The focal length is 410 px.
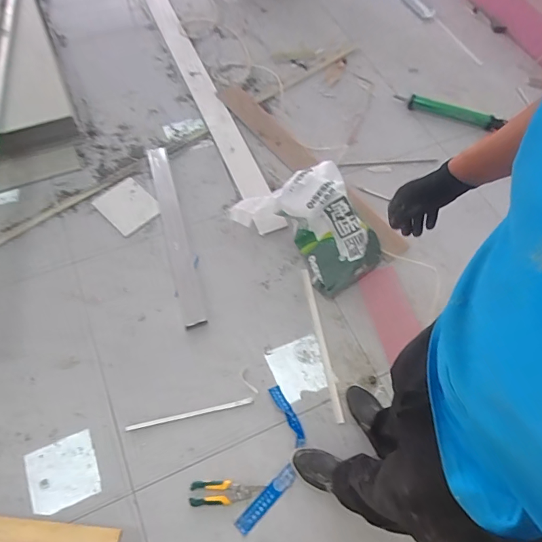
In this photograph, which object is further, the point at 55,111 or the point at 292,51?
the point at 292,51

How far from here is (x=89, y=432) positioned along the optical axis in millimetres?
1033

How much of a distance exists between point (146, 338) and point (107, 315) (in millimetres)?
128

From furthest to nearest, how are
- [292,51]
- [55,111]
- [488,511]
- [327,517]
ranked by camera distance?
[292,51]
[55,111]
[327,517]
[488,511]

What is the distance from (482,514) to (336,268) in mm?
873

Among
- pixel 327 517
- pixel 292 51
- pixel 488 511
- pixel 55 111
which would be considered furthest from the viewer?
pixel 292 51

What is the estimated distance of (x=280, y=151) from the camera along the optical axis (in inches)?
53.91

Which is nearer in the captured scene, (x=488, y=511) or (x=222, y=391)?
(x=488, y=511)

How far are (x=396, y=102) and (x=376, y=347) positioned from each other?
879mm

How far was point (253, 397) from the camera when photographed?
3.646ft

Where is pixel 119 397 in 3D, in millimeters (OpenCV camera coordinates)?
(-392, 326, 1065)

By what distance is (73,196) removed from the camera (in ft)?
4.018

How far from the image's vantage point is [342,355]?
117.8 cm

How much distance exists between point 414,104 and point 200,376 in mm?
1161

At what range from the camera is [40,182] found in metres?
1.202

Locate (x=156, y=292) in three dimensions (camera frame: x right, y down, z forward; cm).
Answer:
(-33.2, 6.2, 119.8)

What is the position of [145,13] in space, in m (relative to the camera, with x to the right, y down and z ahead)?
(-0.355, -0.727, 1.181)

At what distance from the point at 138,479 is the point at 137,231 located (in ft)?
2.198

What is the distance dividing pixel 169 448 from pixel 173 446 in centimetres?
1.0

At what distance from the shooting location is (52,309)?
1125mm

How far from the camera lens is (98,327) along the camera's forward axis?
1.140 metres

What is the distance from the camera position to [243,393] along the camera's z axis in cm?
111.5
